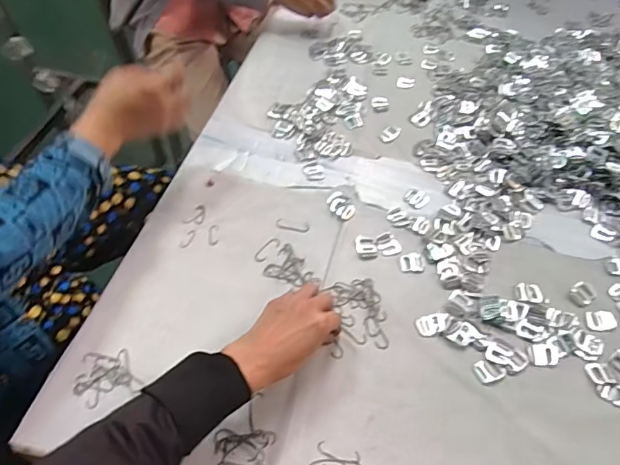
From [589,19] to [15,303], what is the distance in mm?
1211

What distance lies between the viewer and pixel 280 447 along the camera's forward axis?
46.3cm

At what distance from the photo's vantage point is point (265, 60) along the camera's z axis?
34.43 inches

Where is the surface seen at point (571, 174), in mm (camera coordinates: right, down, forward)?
(400, -89, 671)

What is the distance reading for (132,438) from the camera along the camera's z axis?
1.168 ft

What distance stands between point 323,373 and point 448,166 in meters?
0.381

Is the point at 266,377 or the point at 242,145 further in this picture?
the point at 242,145

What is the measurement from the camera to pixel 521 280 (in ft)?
1.905

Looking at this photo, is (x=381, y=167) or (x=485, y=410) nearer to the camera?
(x=485, y=410)

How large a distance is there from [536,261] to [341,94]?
17.10 inches

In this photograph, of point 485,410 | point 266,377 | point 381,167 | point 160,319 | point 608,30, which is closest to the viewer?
point 266,377

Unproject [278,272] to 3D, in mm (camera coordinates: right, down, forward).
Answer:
(-40, 51, 589)

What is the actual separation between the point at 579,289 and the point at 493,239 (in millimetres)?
125

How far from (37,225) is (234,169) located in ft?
0.969

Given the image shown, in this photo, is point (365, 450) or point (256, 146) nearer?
point (365, 450)

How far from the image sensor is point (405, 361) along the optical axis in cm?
51.6

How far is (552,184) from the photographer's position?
2.219ft

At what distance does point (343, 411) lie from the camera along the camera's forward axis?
0.487m

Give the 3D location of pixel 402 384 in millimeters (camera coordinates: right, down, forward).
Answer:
(103, 169, 502)

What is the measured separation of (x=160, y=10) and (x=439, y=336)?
0.974m

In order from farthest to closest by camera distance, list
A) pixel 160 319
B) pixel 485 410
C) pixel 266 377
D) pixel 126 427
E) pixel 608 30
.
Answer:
pixel 608 30 > pixel 160 319 > pixel 485 410 > pixel 266 377 > pixel 126 427

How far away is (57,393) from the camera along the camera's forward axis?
498 mm

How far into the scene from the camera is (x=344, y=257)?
600 millimetres
